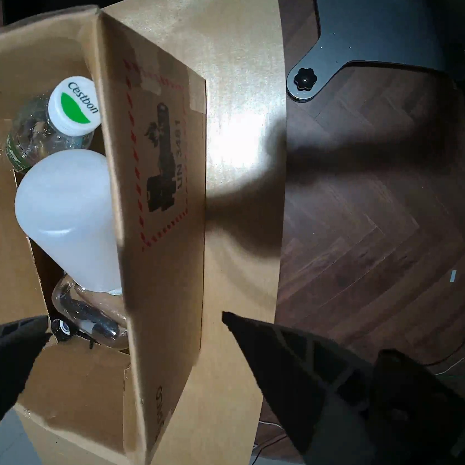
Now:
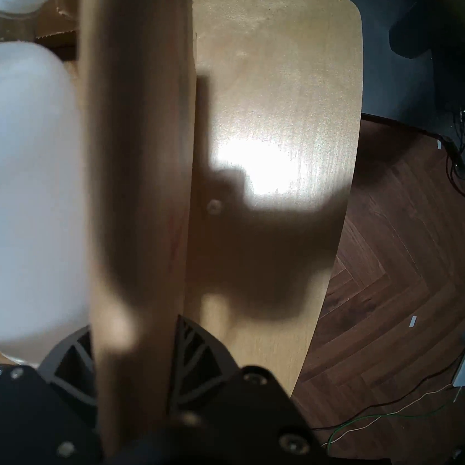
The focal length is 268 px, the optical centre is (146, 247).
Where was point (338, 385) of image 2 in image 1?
[382, 348]
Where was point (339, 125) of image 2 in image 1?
[264, 110]
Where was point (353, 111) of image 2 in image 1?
[277, 92]
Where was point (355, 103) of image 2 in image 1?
[278, 83]
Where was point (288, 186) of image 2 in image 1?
[224, 178]
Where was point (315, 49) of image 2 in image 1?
[229, 38]
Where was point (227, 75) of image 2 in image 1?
hidden
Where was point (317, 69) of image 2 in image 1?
[234, 58]
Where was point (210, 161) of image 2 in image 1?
hidden
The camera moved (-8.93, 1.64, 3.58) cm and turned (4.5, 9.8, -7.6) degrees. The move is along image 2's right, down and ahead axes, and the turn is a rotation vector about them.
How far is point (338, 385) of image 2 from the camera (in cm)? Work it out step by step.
In image 1: (382, 348)
Lens distortion: too large to triangulate
Estimated depth ≈ 101.5 cm
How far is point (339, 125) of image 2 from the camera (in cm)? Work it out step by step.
In image 1: (264, 110)
Lens distortion: too large to triangulate
Estimated depth ≈ 20.4 cm
